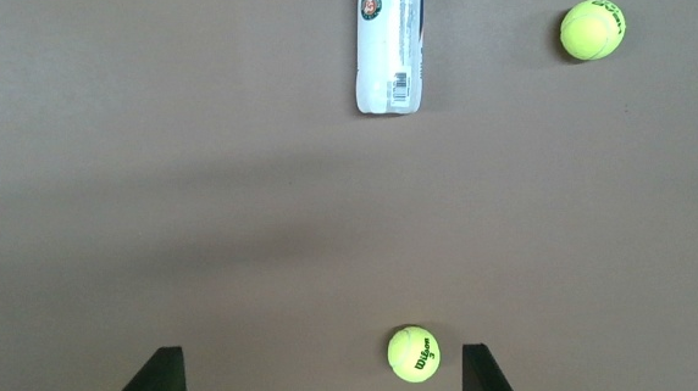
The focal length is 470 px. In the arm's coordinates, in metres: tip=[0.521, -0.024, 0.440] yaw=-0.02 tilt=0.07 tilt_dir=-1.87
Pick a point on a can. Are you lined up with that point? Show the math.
Can: pixel (391, 11)
Going straight down, the gripper lands at: (350, 163)
Gap right in the picture ≈ 0.046 m
Gap up in the picture ≈ 0.173 m
Picture right, in the arm's axes = (cos(yaw), sin(yaw)) = (cos(-0.02), sin(-0.02)) = (1.000, -0.020)
Picture up, in the arm's axes = (-sin(yaw), cos(yaw)) = (0.020, 1.000)
Move = gap right · picture right + gap up · picture up = 0.046 · (1.000, -0.020) + 0.173 · (0.020, 1.000) = (0.049, 0.172) m
New position = tip + move = (0.521, -0.024) + (0.049, 0.172) = (0.570, 0.148) m
Length of the move = √(0.049² + 0.172²) = 0.179 m
Lined up (within 0.02 m)? 0.179 ≥ 0.02, so no
